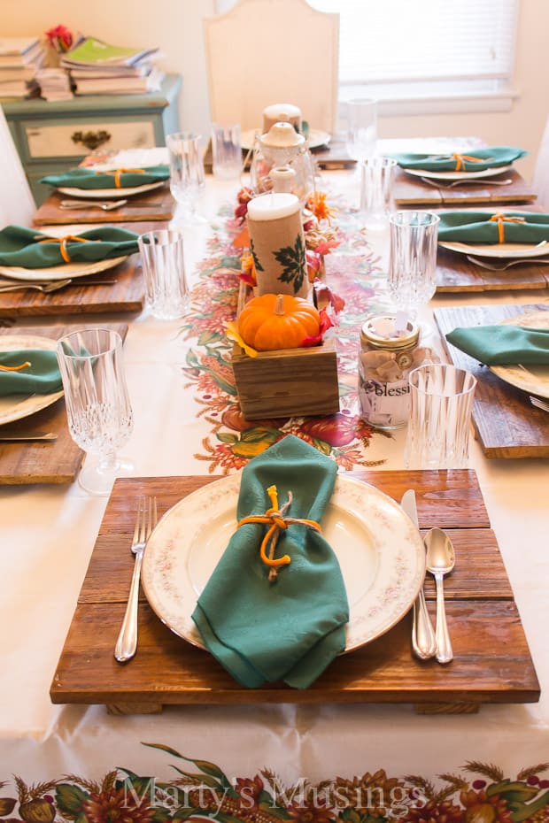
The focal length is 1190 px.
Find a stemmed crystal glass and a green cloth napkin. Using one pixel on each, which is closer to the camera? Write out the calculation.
Stemmed crystal glass: pixel (96, 403), depth ≈ 135.5 cm
Green cloth napkin: pixel (298, 590), depth ≈ 110.6 cm
Depths: 110.6 < 135.5
Closer: green cloth napkin
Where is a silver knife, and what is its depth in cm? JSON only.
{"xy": [420, 605], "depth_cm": 111.3}
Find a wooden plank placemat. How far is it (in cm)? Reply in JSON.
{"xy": [351, 672], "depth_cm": 106.2}
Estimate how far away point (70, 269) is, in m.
1.900
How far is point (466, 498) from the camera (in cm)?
126.9
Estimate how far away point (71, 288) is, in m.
1.858
